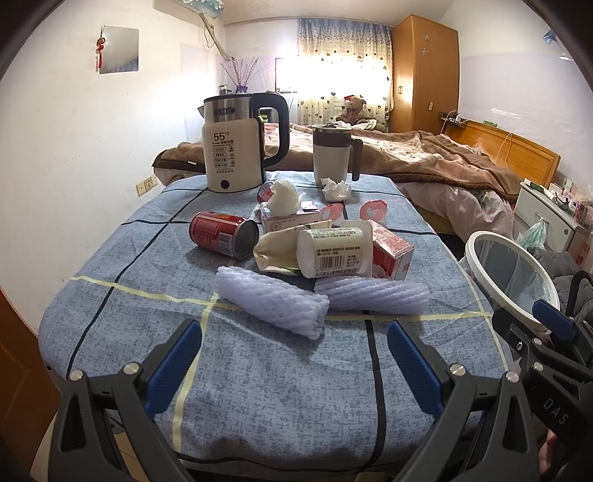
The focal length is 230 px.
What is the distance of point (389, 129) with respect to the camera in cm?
243.8

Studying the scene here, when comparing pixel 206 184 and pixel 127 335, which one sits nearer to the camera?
pixel 127 335

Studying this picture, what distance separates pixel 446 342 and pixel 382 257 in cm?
11.2

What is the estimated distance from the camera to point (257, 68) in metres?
2.18

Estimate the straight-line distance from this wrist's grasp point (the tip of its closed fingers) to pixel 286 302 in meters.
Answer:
0.06

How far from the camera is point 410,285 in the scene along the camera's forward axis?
198 mm

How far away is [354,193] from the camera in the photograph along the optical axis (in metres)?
0.46

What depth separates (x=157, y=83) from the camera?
1.18 metres

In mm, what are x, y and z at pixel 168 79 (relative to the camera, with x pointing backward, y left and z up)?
(-1285, 1058, 1495)

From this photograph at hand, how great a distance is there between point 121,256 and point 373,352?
1.197ft

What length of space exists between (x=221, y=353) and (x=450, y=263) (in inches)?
11.97

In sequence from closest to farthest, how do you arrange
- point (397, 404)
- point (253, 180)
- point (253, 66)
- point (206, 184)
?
point (397, 404), point (253, 180), point (206, 184), point (253, 66)

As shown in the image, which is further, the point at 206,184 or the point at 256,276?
the point at 206,184

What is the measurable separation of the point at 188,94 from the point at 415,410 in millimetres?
2531

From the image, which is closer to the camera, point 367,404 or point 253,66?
point 367,404

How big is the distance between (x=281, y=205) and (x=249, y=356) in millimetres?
161

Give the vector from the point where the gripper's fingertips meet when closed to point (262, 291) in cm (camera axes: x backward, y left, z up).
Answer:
(-6.3, 2.6, 0.3)

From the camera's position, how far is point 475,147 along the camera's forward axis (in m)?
1.30

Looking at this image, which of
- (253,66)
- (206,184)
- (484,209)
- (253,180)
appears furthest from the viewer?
(253,66)

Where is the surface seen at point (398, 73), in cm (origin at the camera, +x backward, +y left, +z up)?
(-182.9, -123.7, 213.2)

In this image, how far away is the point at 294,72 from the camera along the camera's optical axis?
221.7 cm

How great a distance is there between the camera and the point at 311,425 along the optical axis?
128mm

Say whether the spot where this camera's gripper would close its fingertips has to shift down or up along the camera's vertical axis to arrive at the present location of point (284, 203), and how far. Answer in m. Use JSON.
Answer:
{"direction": "up", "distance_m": 0.092}

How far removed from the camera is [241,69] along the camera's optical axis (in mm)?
2178

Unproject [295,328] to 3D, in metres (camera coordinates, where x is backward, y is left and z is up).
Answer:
(-0.181, -0.002, -0.061)

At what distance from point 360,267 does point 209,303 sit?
0.16 metres

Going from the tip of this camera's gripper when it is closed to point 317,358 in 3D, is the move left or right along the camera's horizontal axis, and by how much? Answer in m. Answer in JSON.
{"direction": "right", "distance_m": 0.020}
